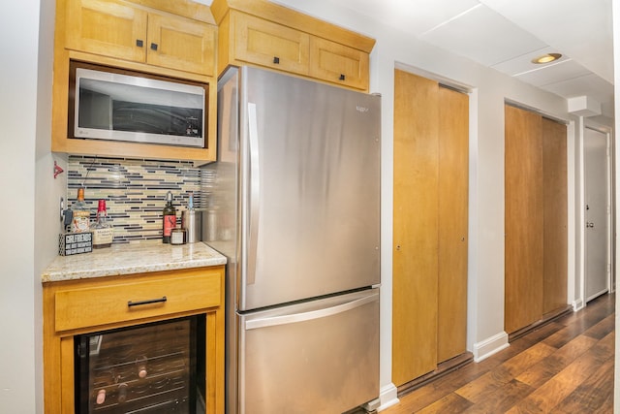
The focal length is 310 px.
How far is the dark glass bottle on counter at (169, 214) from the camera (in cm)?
189.7
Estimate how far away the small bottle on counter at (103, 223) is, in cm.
171.0
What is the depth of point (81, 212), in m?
1.63
